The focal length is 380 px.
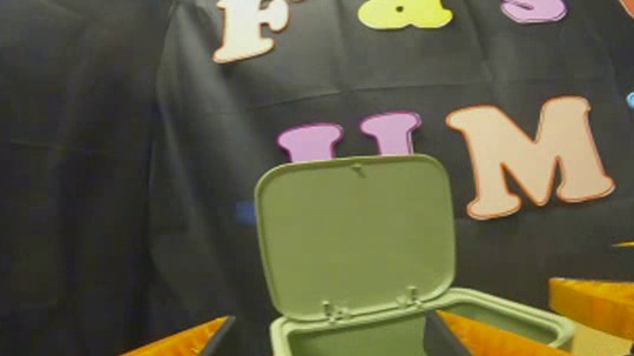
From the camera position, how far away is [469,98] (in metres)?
0.774

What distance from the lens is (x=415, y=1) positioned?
878mm

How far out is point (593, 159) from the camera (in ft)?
2.184

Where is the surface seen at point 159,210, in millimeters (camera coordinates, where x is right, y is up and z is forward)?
(-411, -98, 898)

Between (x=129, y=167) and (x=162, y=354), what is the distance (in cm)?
85.3

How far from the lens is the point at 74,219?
26.11 inches

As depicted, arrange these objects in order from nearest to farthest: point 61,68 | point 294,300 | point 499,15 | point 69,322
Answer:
point 294,300 → point 69,322 → point 61,68 → point 499,15

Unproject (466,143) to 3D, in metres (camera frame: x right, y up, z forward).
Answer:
(0.325, 0.084, 0.753)

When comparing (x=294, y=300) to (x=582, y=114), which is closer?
(x=294, y=300)

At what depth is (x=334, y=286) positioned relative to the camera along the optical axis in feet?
1.150

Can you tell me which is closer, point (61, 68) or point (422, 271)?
point (422, 271)

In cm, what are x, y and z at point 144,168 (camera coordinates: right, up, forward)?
(-45.1, 2.7, 89.5)

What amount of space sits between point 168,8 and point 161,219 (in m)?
0.779

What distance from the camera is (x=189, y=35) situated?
3.339ft

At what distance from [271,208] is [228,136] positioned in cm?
61.8

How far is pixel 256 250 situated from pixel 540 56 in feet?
2.933

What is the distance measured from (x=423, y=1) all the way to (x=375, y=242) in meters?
0.835

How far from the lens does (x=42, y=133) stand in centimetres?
61.0

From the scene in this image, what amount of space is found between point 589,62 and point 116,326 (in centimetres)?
135.1

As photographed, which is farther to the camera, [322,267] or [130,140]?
[130,140]

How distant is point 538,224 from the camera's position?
0.704 m

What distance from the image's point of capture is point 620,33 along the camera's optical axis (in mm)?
667

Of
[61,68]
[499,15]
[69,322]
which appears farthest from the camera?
[499,15]
